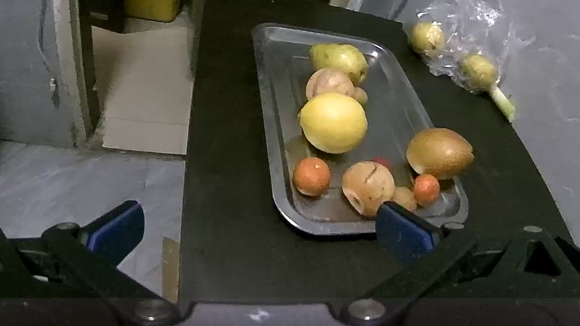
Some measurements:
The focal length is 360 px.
Prompt: Which is nearer to us in this shot, the yellow-green fruit located at (331, 120) or the metal tray located at (397, 114)?
Response: yellow-green fruit

Prompt: Please work out how wide the yellow-green fruit located at (331, 120) is. (in inches) Leave out the unit.
Response: 2.3

Prompt: Report the point-to-point distance between the yellow-green fruit located at (331, 120) and the metal tray located at (397, 114). (in inches) Leave out the unit.
Response: 5.7

